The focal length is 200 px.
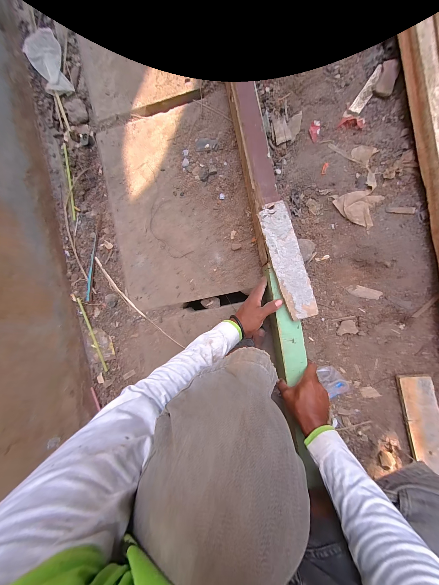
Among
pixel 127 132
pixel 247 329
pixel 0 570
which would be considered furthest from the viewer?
pixel 127 132

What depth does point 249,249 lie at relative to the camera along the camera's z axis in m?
0.587

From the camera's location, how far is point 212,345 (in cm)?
40.0

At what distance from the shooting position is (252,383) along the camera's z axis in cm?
18.4

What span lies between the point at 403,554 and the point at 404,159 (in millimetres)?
695

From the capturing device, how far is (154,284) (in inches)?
24.69

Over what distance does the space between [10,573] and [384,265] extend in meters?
0.699

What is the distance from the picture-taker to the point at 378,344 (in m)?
0.523

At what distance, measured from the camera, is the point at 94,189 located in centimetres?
67.5

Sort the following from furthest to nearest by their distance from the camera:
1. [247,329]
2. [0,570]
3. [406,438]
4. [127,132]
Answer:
1. [127,132]
2. [406,438]
3. [247,329]
4. [0,570]

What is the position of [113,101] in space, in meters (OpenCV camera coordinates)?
(-0.340, -0.614, 0.650)

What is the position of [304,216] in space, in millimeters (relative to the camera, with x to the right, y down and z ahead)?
(233, -209, 552)

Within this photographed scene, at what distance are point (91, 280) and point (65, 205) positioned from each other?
0.907 ft

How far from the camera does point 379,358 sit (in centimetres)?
52.3

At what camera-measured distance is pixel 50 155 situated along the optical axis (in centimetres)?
68.9

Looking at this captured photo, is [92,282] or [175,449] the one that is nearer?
[175,449]

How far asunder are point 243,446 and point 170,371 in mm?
234

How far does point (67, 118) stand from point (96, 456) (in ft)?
3.215

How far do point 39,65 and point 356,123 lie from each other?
1.036 meters

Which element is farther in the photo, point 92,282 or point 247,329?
point 92,282

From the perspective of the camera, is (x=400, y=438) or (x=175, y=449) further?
(x=400, y=438)

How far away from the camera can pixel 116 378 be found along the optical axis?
669mm

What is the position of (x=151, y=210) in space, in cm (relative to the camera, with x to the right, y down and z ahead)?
(-21.0, -25.5, 62.7)
